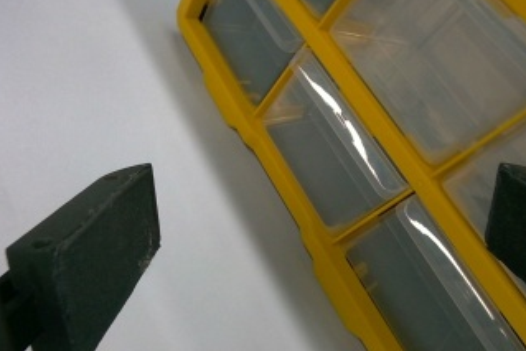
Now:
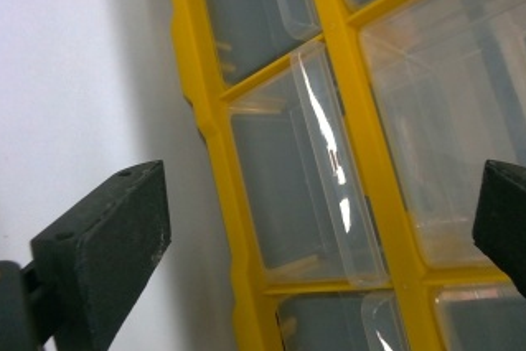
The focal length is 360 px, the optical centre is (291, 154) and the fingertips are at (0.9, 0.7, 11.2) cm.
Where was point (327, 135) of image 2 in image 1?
[331, 104]
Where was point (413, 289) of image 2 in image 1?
[426, 183]
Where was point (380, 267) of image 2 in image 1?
[398, 179]
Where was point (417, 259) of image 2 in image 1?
[422, 163]
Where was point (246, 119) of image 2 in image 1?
[278, 126]
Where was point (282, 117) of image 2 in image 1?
[305, 119]
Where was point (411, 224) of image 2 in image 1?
[409, 141]
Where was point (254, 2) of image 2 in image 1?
[255, 43]
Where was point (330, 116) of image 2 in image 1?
[330, 92]
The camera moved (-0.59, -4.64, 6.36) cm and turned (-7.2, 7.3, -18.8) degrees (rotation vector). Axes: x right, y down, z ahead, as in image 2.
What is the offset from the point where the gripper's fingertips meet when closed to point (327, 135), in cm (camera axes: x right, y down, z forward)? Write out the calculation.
Same point in image 1: (331, 104)
Lens distortion: small
Corrected for the turn = (331, 104) rotated by (7.2, -7.3, 18.8) degrees = (308, 67)
Shift in y = 67 - 135 = -68 px
Pixels from centre = 67 - 154 = -87 px
Depth = (focal length * move down - pixels from centre * move ahead) / shift = (360 * (-4.64) - (-87) * 6.36) / (-68) = (-1670.4 - (-553.32)) / (-68) = -1117.08 / (-68) = 16.4 cm
Right of the camera = (x - centre x) * depth / focal length = (327 - 291) * 16.4 / 360 = 1.6 cm
Down from the camera = (y - centre y) * depth / focal length = (135 - 154) * 16.4 / 360 = -0.9 cm
From the fingertips = (right, down, depth) - fingertips = (1.6, -0.9, 16.4) - (0.9, 0.7, 11.2) = (0.7, -1.6, 5.2) cm
Is that point where the fingertips would close? no
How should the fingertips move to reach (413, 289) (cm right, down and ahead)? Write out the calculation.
Same point in image 1: (426, 183)
Lens distortion: small
Corrected for the turn = (426, 183) rotated by (7.2, -7.3, 18.8) degrees = (367, 171)
Shift in y = 171 - 289 = -118 px
Pixels from centre = 171 - 154 = 17 px
Depth = (focal length * move down - pixels from centre * move ahead) / shift = (360 * (-4.64) - 17 * 6.36) / (-118) = (-1670.4 - 108.12) / (-118) = -1778.52 / (-118) = 15.1 cm
Right of the camera = (x - centre x) * depth / focal length = (413 - 291) * 15.1 / 360 = 5.1 cm
Down from the camera = (y - centre y) * depth / focal length = (289 - 154) * 15.1 / 360 = 5.7 cm
From the fingertips = (right, down, depth) - fingertips = (5.1, 5.7, 15.1) - (0.9, 0.7, 11.2) = (4.2, 5.0, 3.9) cm
Is that point where the fingertips would close? no
